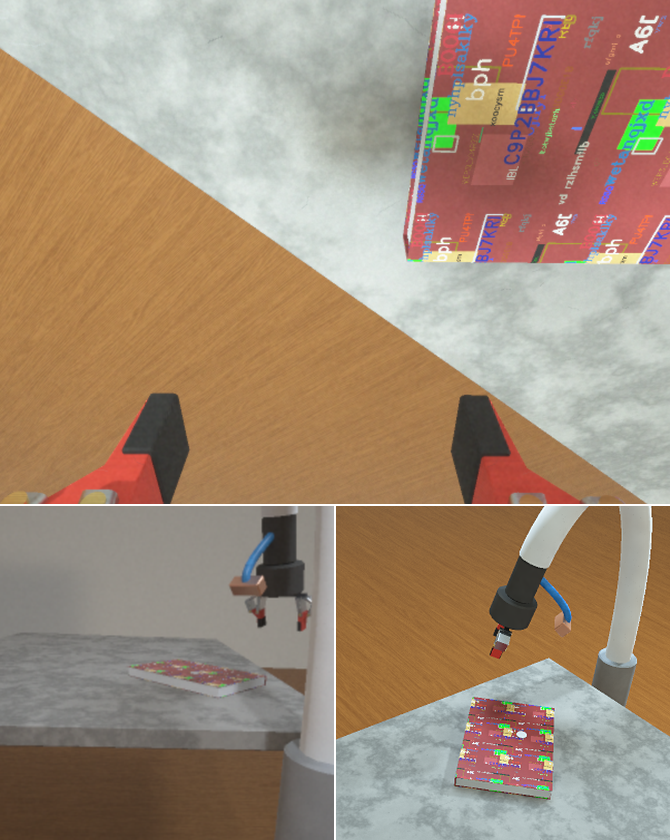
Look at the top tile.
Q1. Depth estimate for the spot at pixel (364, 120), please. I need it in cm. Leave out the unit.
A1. 19.0

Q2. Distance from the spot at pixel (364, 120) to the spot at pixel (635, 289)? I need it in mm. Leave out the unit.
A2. 187

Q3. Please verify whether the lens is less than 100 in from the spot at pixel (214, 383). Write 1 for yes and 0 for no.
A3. 1

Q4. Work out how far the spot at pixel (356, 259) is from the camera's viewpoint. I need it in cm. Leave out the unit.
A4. 24.0

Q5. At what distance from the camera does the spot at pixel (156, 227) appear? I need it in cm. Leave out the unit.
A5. 120.5

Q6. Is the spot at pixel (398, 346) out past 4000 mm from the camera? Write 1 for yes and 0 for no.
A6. 0

